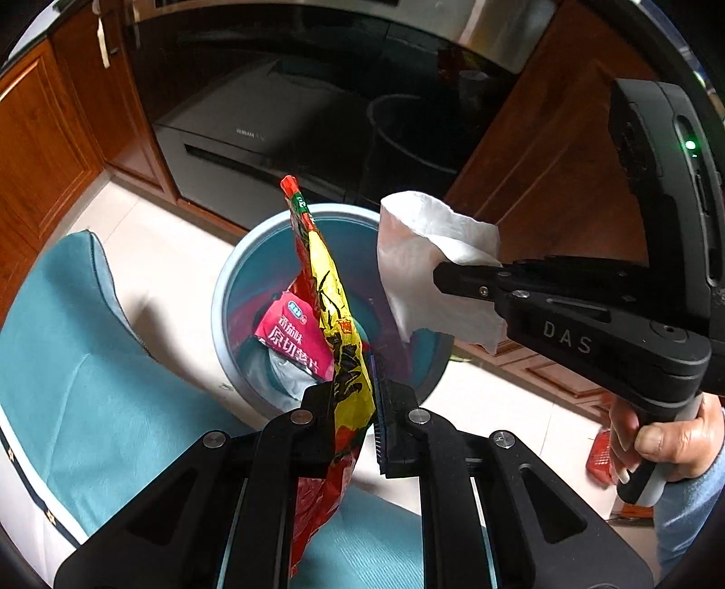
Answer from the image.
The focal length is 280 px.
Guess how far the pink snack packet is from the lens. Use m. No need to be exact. 0.41 m
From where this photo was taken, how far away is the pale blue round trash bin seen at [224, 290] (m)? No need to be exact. 0.24 m
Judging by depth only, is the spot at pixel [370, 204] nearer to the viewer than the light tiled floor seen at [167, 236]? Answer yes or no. yes
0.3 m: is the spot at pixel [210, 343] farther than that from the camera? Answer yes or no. yes
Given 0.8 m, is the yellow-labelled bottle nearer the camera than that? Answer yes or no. This image doesn't seem to have a yellow-labelled bottle in it.
